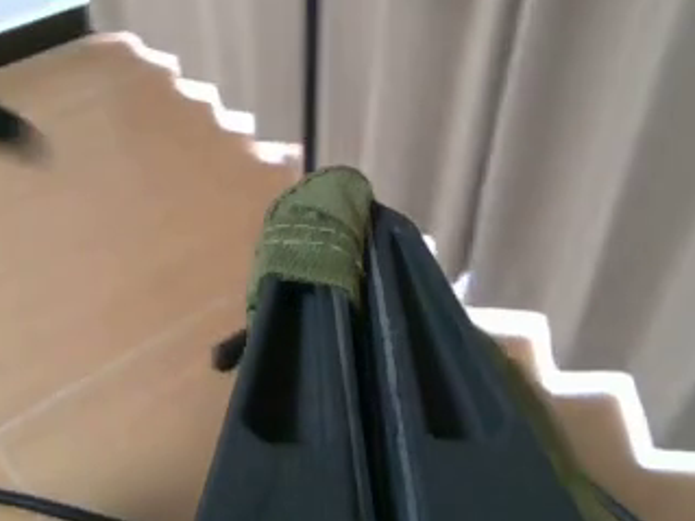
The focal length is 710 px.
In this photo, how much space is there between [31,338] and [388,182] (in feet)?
2.175

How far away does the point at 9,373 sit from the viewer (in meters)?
1.135

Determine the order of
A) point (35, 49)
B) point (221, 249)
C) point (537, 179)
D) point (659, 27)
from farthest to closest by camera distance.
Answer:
point (35, 49)
point (221, 249)
point (537, 179)
point (659, 27)

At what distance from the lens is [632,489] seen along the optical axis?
99.3 cm

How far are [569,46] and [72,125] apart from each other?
3.775 feet

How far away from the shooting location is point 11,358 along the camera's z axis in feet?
3.789

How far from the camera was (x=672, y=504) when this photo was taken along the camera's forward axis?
38.48 inches

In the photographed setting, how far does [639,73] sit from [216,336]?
0.734 m

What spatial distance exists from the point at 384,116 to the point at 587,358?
0.481 m

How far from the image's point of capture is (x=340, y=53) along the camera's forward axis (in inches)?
44.27

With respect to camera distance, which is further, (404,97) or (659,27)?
(404,97)

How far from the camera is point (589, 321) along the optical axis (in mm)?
1064

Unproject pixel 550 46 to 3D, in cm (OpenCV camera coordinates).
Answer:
(23.8, -25.2, 85.2)

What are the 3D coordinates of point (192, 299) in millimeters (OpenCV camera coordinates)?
(-272, 69, 1232)

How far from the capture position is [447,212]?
115.1cm

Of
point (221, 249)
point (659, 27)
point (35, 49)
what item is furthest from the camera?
point (35, 49)

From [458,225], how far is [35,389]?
0.733 metres

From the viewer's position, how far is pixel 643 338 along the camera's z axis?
3.312 feet

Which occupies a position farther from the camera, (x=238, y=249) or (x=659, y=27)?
(x=238, y=249)

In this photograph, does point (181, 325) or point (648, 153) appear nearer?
point (648, 153)

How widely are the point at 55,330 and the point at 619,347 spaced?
90.3cm

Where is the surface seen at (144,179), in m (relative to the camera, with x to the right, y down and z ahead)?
(-0.422, -0.167, 1.447)

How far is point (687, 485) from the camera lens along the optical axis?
99.7 centimetres
